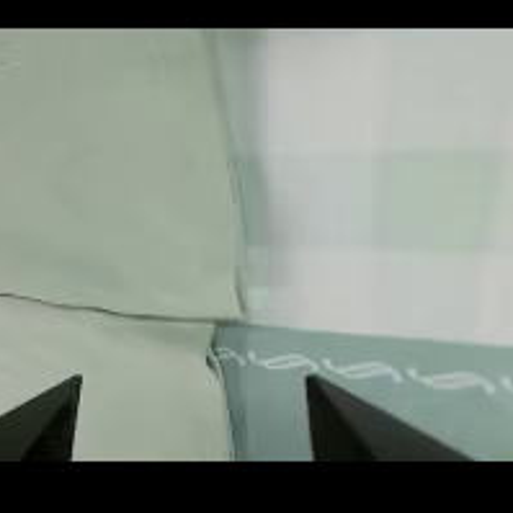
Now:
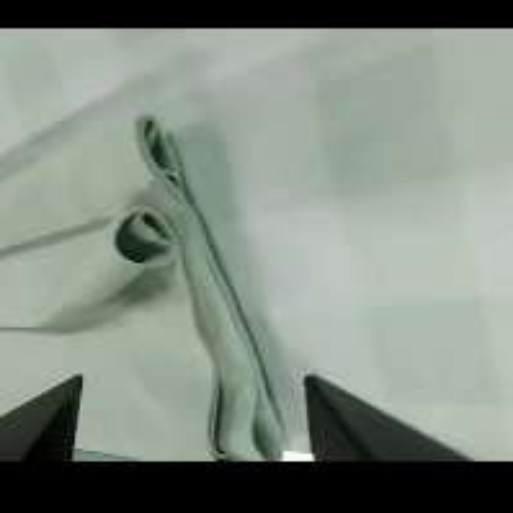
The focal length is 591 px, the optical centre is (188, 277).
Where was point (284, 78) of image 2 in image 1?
out of view
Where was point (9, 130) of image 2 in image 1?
out of view
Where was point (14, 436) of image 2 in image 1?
on the gripper
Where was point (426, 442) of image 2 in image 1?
on the gripper
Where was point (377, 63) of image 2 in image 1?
out of view
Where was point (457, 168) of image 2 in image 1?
out of view
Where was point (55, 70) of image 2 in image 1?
out of view
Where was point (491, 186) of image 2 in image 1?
out of view
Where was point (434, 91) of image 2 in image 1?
out of view
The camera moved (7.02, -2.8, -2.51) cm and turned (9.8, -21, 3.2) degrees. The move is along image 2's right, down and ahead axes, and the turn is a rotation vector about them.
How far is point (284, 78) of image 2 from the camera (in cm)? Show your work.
In image 1: out of view, so can't triangulate
Depth ≈ 19.9 cm
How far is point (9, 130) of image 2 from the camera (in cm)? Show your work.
In image 1: out of view, so can't triangulate
Depth ≈ 31.3 cm
